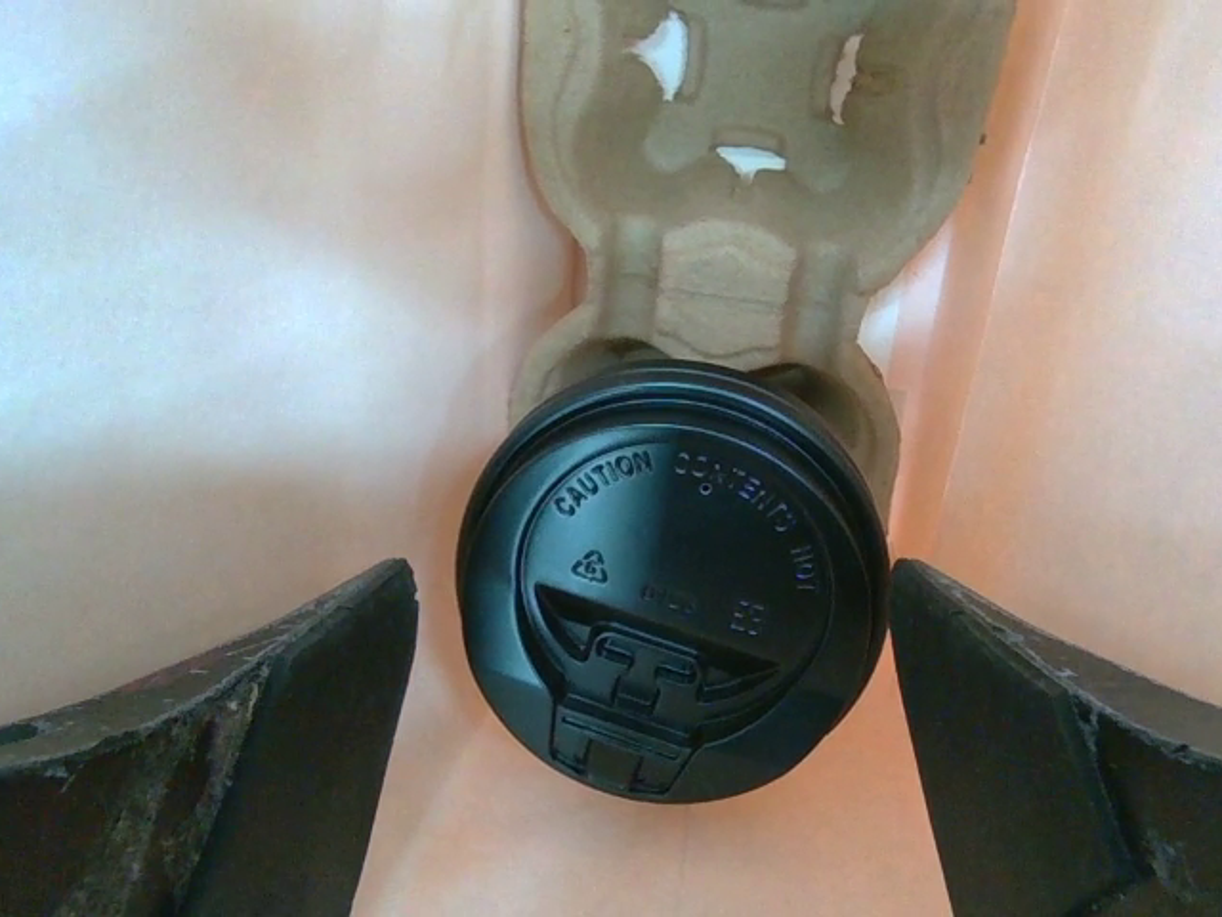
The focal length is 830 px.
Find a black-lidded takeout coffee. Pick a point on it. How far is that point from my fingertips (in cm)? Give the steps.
Where the fingertips would meet: pixel (652, 578), depth ≈ 14.9 cm
Black-lidded takeout coffee: pixel (676, 574), depth ≈ 15.1 cm
Ahead = object depth - fingertip depth = 15.1 - 14.9 = 0.2 cm
Right of the fingertips ≈ 0.4 cm
Down from the fingertips ≈ 0.0 cm
Total distance = √(ahead² + right² + down²) = √(0.2² + 0.4² + 0.0²) = 0.4 cm
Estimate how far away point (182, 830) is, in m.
0.075
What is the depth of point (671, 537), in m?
0.149
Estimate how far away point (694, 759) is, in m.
0.160
